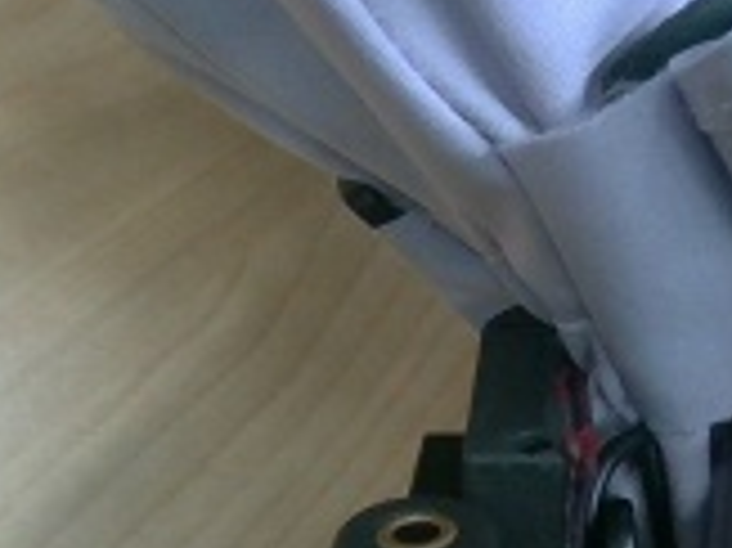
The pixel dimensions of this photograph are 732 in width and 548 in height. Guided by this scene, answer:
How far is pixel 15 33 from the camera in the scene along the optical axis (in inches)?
8.19

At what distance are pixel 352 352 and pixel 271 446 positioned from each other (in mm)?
24

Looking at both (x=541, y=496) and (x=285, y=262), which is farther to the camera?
(x=285, y=262)

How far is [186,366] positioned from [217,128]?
0.161 ft

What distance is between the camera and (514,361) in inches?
3.49

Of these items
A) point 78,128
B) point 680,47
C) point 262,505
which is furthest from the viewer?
point 78,128

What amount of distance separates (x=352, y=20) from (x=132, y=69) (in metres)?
0.142

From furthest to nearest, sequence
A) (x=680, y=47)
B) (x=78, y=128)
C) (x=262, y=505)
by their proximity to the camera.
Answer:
(x=78, y=128), (x=262, y=505), (x=680, y=47)

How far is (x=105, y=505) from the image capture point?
17.9 cm

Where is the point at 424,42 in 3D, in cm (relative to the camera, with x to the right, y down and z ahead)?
(0.5, -1.7, 7.5)

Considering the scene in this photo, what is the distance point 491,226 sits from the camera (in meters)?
0.082

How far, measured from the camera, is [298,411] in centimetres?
18.8

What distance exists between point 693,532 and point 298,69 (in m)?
0.053

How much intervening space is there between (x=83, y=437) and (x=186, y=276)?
0.114 ft

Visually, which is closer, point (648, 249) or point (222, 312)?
point (648, 249)

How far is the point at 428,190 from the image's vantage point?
8.8cm

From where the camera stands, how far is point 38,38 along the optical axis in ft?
0.684

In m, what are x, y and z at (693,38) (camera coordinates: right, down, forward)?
(0.025, -0.018, 0.072)

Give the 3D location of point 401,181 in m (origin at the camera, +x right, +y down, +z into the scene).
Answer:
(0.004, -0.008, 0.088)

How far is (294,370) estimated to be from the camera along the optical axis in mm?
190

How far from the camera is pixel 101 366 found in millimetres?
187

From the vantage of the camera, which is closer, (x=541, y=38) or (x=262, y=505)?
(x=541, y=38)

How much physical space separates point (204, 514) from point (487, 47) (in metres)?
0.127
